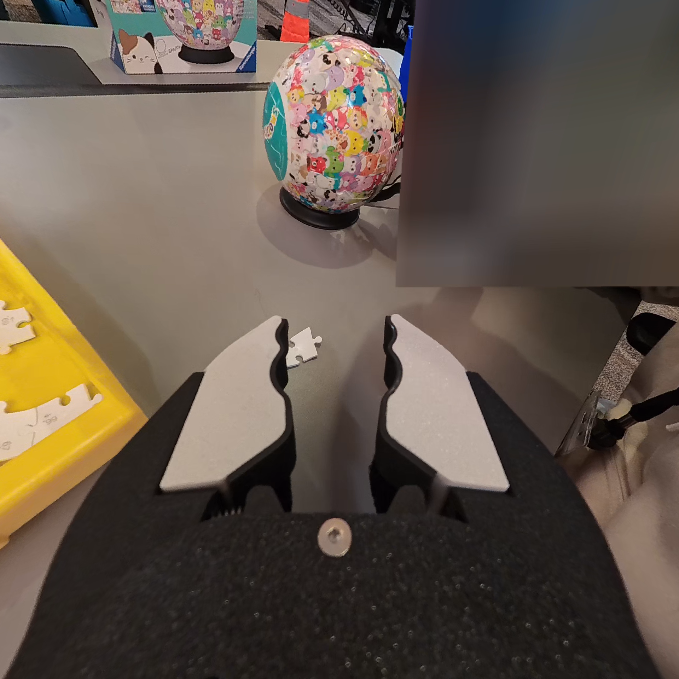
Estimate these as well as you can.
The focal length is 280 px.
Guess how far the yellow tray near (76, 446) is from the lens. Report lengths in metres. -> roughly 0.119 metres
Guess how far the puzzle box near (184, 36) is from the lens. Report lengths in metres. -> roughly 0.367 metres
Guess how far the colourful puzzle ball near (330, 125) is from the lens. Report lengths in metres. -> roughly 0.211 metres
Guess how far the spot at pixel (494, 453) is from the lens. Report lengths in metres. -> roughly 0.067 metres
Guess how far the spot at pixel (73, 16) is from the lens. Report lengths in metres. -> roughly 1.294 metres
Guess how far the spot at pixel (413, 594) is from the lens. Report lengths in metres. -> roughly 0.043 metres
